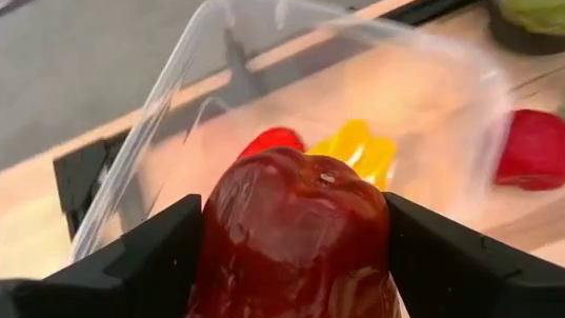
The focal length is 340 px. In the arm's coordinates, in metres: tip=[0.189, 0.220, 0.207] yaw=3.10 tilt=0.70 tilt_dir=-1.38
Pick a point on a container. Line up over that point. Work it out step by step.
Container: at (241, 46)
Where the gripper would land: (294, 202)
Offset right in the picture ≈ -0.048 m
Offset up in the picture ≈ 0.135 m
Picture right, in the arm's axes = (cos(yaw), sin(yaw)) = (cos(3.10), sin(3.10)) = (-0.999, 0.042)
Picture up, in the arm's axes = (-sin(yaw), cos(yaw)) = (-0.042, -0.999)
Move = offset right · picture right + offset up · picture up = -0.048 · (-0.999, 0.042) + 0.135 · (-0.042, -0.999) = (0.042, -0.137) m
Goal = tip + move = (0.189, 0.220) + (0.042, -0.137) = (0.231, 0.083) m
Length of the move = √(0.042² + (-0.137)²) = 0.143 m
Lined up before moving (within 0.02 m)? 0.143 ≥ 0.02, so no
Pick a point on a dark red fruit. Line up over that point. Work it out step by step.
Dark red fruit: at (293, 225)
Where the gripper would land: (294, 202)
Offset right in the picture ≈ 0.001 m
Offset up in the picture ≈ -0.010 m
Picture right, in the arm's axes = (cos(yaw), sin(yaw)) = (cos(3.10), sin(3.10)) = (-0.999, 0.042)
Picture up, in the arm's axes = (-sin(yaw), cos(yaw)) = (-0.042, -0.999)
Move = offset right · picture right + offset up · picture up = 0.001 · (-0.999, 0.042) + (-0.010) · (-0.042, -0.999) = (-0.001, 0.010) m
Goal = tip + move = (0.189, 0.220) + (-0.001, 0.010) = (0.188, 0.230) m
Length of the move = √((-0.001)² + 0.010²) = 0.010 m
Lined up before moving (within 0.02 m)? 0.010 < 0.02, so yes
